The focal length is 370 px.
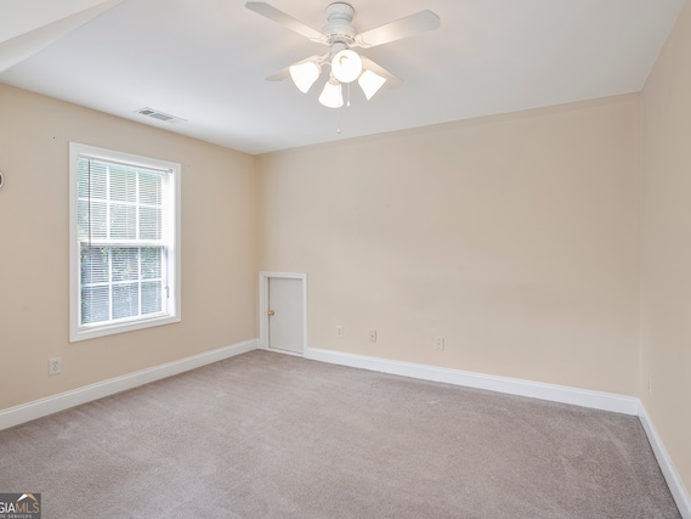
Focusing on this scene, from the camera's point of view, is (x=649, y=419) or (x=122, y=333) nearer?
(x=649, y=419)

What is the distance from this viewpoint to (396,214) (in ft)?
12.7

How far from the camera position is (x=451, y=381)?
3.59 meters

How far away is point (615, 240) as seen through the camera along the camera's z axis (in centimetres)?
291

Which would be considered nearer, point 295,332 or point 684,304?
point 684,304

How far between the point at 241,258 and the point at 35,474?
2.83 m

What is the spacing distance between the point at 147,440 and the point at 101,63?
2.47 m

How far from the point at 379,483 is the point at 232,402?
62.5 inches

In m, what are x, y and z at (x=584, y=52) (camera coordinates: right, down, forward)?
(1.43, -1.23, 2.20)

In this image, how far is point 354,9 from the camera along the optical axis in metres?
1.81

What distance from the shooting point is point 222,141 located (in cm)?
418

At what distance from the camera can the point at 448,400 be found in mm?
3203

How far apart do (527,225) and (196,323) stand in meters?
3.50

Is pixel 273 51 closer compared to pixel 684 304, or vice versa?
pixel 684 304

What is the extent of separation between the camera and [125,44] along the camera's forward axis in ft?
7.04

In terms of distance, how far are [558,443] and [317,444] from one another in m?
1.61

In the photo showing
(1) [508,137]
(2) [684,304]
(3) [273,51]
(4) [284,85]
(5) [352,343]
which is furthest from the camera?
(5) [352,343]

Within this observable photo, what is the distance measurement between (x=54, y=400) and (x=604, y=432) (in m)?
4.14

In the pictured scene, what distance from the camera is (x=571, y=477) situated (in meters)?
2.12

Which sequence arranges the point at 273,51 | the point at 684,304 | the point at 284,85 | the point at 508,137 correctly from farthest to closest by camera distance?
the point at 508,137 > the point at 284,85 > the point at 273,51 > the point at 684,304

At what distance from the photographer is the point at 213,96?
114 inches

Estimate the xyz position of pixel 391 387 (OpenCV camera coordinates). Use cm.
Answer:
(44, 121, 353)

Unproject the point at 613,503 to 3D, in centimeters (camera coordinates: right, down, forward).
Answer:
(138, 125, 190)
